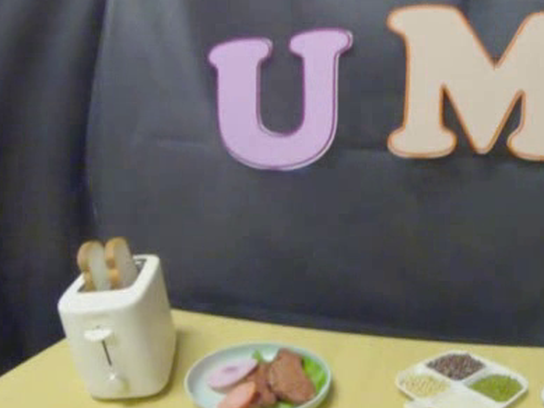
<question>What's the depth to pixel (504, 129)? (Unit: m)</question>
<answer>0.658 meters.</answer>
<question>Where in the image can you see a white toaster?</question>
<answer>(116, 340)</answer>
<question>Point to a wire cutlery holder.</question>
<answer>I don't see any wire cutlery holder in this image.</answer>
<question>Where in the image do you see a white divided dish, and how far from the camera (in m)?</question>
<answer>(460, 384), 0.566 meters</answer>
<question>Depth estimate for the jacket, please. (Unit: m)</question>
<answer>No jacket in view, so I can't say.</answer>
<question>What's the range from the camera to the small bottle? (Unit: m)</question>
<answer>I don't see a small bottle.</answer>
